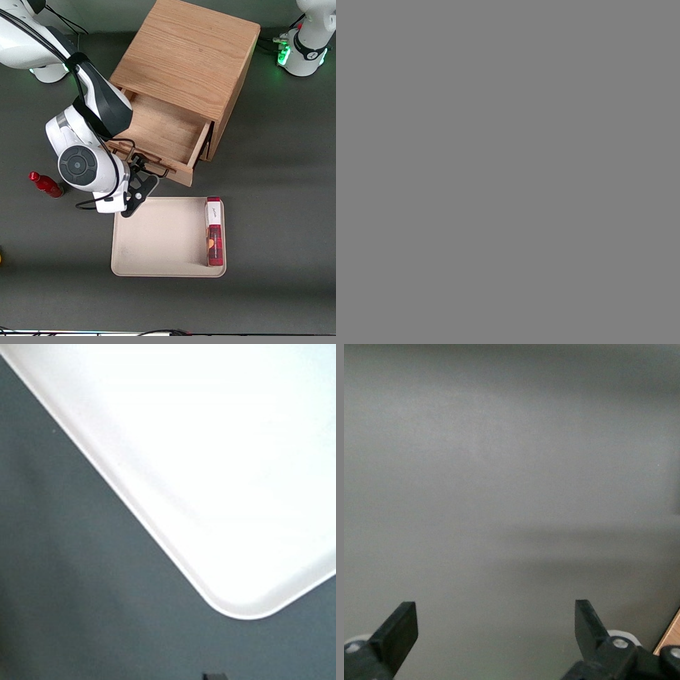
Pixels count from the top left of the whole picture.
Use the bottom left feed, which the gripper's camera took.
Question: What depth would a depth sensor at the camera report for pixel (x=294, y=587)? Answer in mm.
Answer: 356 mm

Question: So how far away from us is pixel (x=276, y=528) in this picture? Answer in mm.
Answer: 350 mm

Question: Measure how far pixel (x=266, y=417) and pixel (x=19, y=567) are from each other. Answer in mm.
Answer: 216 mm

